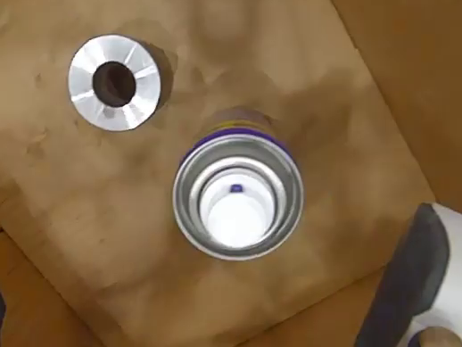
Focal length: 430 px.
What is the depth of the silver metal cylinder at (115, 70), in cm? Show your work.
Real size ≈ 3.9 cm
Endpoints: (115, 34), (115, 130)
Apparent size = 130 - 34 = 96 px
Depth = focal length × real size / apparent size = 430 × 3.9 / 96 = 17.5 cm
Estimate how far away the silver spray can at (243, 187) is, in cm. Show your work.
Real size ≈ 4.4 cm
Endpoints: (196, 246), (280, 143)
Apparent size = √((280 - 196)² + (246 - 143)²) = 133 px
Depth = focal length × real size / apparent size = 430 × 4.4 / 133 = 14.2 cm
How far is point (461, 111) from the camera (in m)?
0.15
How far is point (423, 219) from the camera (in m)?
0.10
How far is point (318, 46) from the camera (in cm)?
21.5
